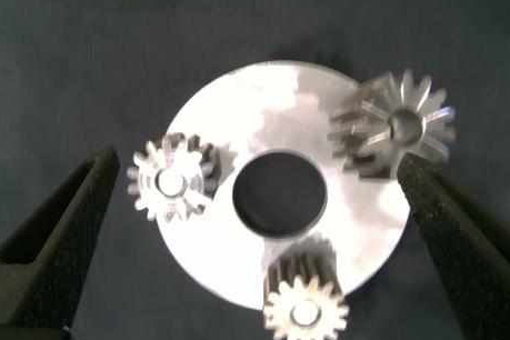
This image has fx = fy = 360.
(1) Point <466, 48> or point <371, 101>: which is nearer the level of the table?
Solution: point <466, 48>
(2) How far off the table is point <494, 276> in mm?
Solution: 121
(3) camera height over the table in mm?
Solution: 195
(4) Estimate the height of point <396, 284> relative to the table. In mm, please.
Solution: 0
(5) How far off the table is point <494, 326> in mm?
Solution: 123
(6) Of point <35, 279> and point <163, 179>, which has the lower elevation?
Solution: point <163, 179>
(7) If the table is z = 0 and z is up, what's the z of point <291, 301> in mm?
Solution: 35
